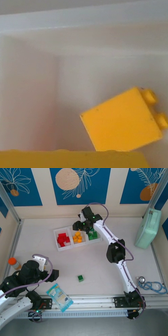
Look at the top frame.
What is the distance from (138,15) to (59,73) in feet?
0.311

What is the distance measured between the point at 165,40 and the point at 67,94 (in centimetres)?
8.0

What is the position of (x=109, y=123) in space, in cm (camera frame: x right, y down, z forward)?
(1.5, 2.4, 16.4)

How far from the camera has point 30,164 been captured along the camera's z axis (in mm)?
76

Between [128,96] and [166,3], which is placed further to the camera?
[128,96]

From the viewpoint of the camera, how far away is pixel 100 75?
19.6 centimetres

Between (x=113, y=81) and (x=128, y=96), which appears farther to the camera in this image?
(x=113, y=81)

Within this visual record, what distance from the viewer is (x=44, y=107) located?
0.621ft

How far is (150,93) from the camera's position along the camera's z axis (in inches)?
6.51

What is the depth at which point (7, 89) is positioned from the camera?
0.487 ft

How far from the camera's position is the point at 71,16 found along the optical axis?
133 mm

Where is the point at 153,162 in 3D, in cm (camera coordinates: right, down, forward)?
(4.4, 5.1, 18.0)

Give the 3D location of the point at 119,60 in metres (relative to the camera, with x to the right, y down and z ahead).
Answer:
(0.024, -0.016, 0.193)

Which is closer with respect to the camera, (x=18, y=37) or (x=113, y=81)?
(x=18, y=37)

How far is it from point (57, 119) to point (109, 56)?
0.199 feet

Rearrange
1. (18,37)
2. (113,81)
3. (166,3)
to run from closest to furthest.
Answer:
(166,3) < (18,37) < (113,81)

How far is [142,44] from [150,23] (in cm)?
4.1

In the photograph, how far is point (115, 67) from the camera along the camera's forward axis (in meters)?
0.193

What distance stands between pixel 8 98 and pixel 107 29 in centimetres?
6.7

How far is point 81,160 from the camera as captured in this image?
0.263 ft

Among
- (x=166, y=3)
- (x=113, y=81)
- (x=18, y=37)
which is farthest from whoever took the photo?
(x=113, y=81)

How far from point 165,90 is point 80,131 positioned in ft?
0.211

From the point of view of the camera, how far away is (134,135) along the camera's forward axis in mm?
159
